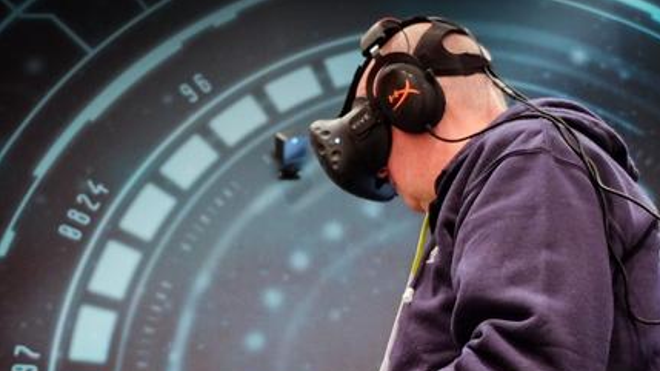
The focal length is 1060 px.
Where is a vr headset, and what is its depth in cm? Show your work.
Position in the image: (390, 103)
Edge pixels: (333, 180), (450, 20)
Span in pixels = √((450 − 333)² + (180 − 20)²) = 198 px
Real span ≈ 26.4 cm
Depth = focal length × real span ÷ span in pixels = 1060 × 26.4 ÷ 198 = 141.3 cm
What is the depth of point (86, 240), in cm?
183.1
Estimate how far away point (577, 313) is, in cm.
104.4
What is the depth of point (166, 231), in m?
1.912
